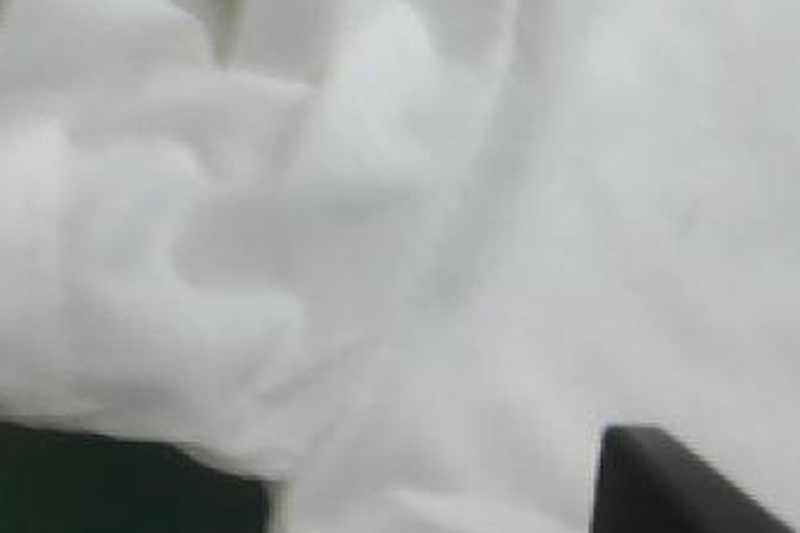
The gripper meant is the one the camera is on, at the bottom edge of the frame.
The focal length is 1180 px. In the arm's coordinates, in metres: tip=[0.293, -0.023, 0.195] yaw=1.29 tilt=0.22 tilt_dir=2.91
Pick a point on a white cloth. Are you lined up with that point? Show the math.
White cloth: pixel (491, 70)
Spot straight below the gripper: (299, 283)
Gap right in the image ≈ 0.039 m
Gap up in the image ≈ 0.039 m
Image right, in the arm's axes = (cos(yaw), sin(yaw)) = (cos(1.29), sin(1.29)) = (0.277, 0.961)
Image up, in the arm's axes = (-sin(yaw), cos(yaw)) = (-0.961, 0.277)
Move = gap right × image right + gap up × image up = 0.039 × (0.277, 0.961) + 0.039 × (-0.961, 0.277) = (-0.027, 0.048) m
Goal = tip + move = (0.293, -0.023) + (-0.027, 0.048) = (0.266, 0.025) m
Distance to move = √((-0.027)² + 0.048²) = 0.055 m
Lined up (within 0.02 m)? 0.055 ≥ 0.02, so no
